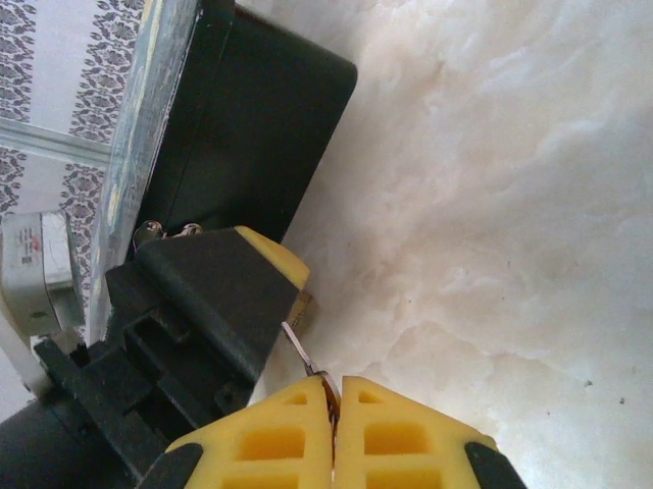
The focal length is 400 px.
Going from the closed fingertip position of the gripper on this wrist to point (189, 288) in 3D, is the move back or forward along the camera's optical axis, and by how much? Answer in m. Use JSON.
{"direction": "forward", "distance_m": 0.032}

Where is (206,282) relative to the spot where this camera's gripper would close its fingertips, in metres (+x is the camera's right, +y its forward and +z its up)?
(-0.039, 0.036, 0.024)

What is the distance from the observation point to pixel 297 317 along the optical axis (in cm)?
21.9

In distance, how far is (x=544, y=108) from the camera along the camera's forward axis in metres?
0.128

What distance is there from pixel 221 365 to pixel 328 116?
14.1 cm

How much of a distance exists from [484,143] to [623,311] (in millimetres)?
71

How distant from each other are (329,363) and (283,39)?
150 mm

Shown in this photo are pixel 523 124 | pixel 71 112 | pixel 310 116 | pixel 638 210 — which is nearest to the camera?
pixel 638 210

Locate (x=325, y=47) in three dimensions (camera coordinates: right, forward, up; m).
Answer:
(0.000, 0.243, 0.123)

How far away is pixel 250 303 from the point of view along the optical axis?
5.12 inches

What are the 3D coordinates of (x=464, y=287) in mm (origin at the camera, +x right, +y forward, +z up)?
(49, 143, -14)

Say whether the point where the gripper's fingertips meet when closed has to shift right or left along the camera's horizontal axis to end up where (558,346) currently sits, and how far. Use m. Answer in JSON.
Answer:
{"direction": "right", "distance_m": 0.066}

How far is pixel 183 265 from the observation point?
0.130 metres

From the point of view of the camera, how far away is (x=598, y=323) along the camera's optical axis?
0.107 m

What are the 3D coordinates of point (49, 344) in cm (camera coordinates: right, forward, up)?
(-8.7, 12.5, -3.0)

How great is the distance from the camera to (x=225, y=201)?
0.696 ft

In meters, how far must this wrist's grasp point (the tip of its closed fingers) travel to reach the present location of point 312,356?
0.119

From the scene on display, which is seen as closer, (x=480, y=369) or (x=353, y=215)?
(x=480, y=369)

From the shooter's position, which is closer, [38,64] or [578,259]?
[578,259]

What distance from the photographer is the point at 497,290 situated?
13.2 cm

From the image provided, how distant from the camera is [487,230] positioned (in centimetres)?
13.9

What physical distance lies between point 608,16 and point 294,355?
195mm

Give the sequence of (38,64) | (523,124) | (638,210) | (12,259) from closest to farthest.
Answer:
(638,210) < (523,124) < (12,259) < (38,64)

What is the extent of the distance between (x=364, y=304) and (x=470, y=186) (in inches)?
2.76

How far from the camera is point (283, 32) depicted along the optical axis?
0.555ft

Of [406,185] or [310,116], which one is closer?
[406,185]

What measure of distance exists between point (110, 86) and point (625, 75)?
2.441 ft
